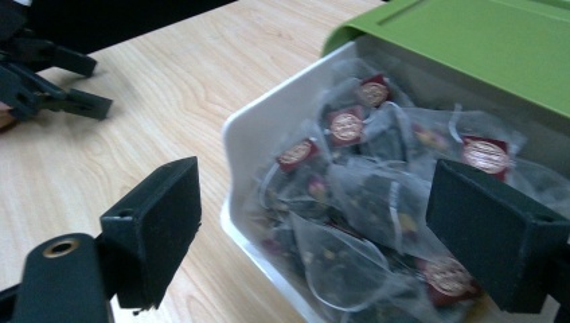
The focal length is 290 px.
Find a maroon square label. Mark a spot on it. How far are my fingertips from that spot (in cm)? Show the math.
Where the fingertips would meet: pixel (307, 178), depth ≈ 11.2 cm
Maroon square label: pixel (485, 155), depth ≈ 12.6 cm
Ahead = object depth - fingertip depth = 12.6 - 11.2 = 1.4 cm
Right of the fingertips ≈ 7.9 cm
Down from the fingertips ≈ -0.9 cm
Straight-line distance = √(ahead² + right² + down²) = √(1.4² + 7.9² + (-0.9)²) = 8.1 cm
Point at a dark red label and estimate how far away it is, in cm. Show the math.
Position in the image: (303, 151)
Edges: (279, 166), (313, 144)
Size in pixels = √((313 - 279)² + (166 - 144)²) = 40 px
Real size ≈ 2.0 cm
Depth = focal length · real size / size in pixels = 290 · 2.0 / 40 = 14.5 cm
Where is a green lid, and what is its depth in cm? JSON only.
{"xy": [499, 39], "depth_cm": 15.9}
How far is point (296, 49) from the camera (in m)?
0.39
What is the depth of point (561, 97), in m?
0.12
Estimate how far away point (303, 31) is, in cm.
42.1
